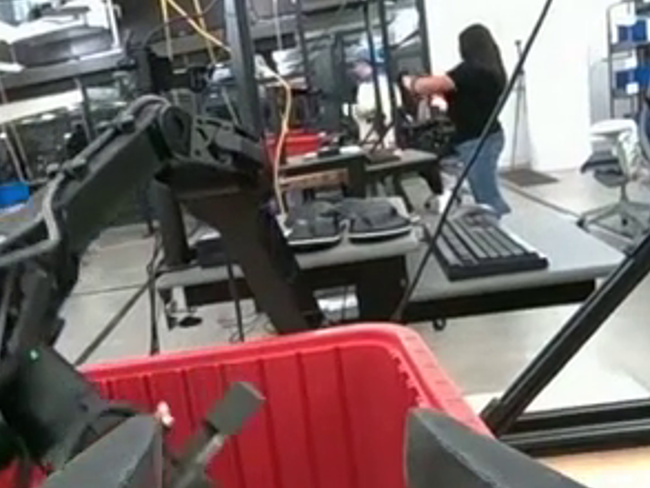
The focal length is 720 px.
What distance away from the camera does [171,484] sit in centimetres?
39.4

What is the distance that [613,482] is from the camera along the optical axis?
70.1cm

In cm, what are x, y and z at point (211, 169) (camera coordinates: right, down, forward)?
(-9.0, -5.8, 56.4)

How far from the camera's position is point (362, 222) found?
135.0 centimetres

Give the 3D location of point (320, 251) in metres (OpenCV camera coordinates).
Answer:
(-0.012, 0.015, 1.265)

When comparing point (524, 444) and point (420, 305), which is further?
point (420, 305)

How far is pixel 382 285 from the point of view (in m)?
1.225

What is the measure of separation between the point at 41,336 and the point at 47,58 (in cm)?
557.6

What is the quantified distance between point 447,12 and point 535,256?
4676mm

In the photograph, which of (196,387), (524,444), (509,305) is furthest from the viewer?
(509,305)

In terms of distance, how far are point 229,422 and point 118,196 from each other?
17.1 cm

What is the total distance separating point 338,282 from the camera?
121.9cm

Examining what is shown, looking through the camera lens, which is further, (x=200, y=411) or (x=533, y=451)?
(x=533, y=451)

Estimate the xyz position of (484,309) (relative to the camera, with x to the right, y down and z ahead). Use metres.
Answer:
(0.246, 0.106, 1.179)

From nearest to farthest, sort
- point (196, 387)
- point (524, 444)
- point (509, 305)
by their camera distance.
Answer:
point (196, 387)
point (524, 444)
point (509, 305)

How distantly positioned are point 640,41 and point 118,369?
5.704 m

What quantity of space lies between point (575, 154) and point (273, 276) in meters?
5.294

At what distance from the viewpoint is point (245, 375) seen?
1.863ft

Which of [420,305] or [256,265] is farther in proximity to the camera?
[420,305]

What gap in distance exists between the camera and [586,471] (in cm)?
72.3

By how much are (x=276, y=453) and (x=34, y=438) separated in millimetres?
256

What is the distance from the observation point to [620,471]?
717 mm

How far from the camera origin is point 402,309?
119.7cm
